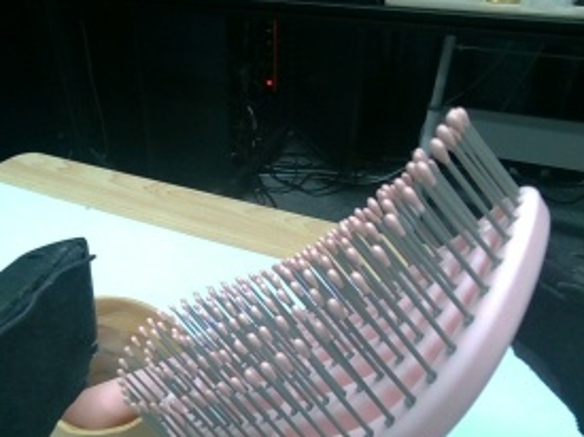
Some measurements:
pixel (96, 198) camera depth - 0.46 metres
real distance pixel (357, 185) to pixel (122, 236) - 1.49 metres
proximity winner pixel (519, 435) vs pixel (485, 83) - pixel (519, 435)
closest to lens, pixel (122, 236) or pixel (540, 183) - pixel (122, 236)
dist pixel (410, 62) to pixel (96, 198) - 1.41 metres
